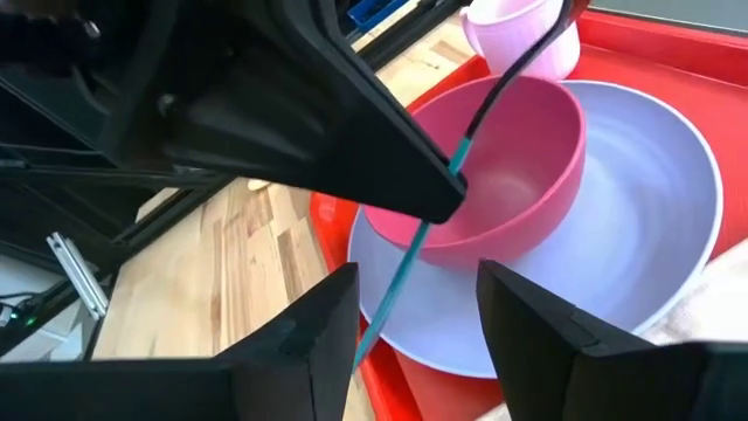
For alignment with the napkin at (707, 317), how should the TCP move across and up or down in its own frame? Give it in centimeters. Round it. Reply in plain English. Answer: The alignment correction needed for the napkin at (707, 317) in the gripper's frame is 15 centimeters to the right and 6 centimeters down.
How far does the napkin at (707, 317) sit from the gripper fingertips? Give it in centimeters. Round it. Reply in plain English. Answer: The napkin at (707, 317) is located 18 centimeters from the end effector's fingertips.
